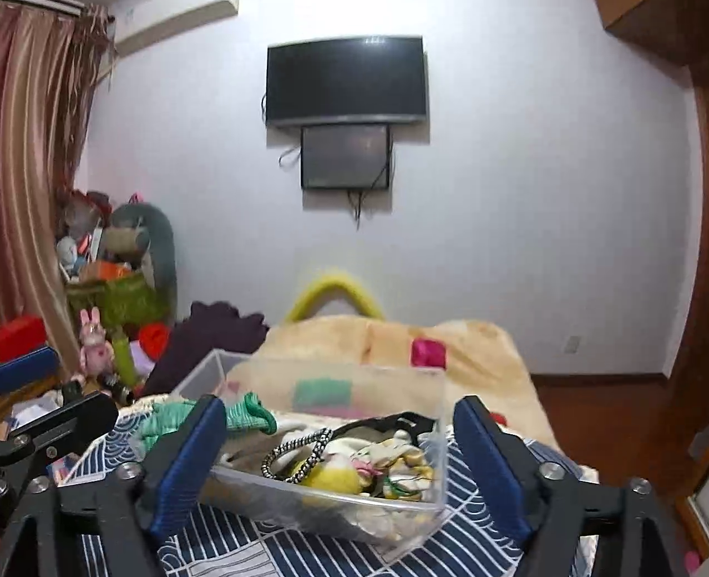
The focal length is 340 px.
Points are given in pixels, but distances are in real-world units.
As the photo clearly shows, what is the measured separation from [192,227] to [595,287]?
214.6 centimetres

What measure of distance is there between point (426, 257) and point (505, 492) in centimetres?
153.7

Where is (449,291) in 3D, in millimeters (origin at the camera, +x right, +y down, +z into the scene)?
(454, 9, 1597)

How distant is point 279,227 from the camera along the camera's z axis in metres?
1.622

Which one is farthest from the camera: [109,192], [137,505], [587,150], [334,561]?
[109,192]

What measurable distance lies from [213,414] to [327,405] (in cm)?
26.7

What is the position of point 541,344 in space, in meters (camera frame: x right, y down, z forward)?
(0.990, 0.274, 1.601)

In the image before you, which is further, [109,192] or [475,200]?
[109,192]

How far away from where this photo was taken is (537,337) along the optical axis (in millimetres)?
1595

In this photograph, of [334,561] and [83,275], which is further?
[83,275]

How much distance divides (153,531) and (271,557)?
0.217 m

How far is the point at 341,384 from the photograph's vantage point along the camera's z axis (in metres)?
0.344

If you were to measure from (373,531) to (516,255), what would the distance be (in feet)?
5.054

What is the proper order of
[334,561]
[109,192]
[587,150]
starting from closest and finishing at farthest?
[334,561] → [587,150] → [109,192]

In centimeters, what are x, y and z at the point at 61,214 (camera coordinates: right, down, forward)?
(-171.5, -48.3, 144.3)

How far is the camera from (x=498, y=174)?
55.76 inches

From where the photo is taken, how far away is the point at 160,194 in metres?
1.636

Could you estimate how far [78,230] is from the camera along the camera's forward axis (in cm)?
148.3

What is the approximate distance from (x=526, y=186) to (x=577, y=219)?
12.58 inches

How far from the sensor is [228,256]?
169.0cm

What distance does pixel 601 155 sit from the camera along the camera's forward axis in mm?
1295

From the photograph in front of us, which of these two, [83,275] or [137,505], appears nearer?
[137,505]

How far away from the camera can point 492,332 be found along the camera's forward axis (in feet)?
2.820
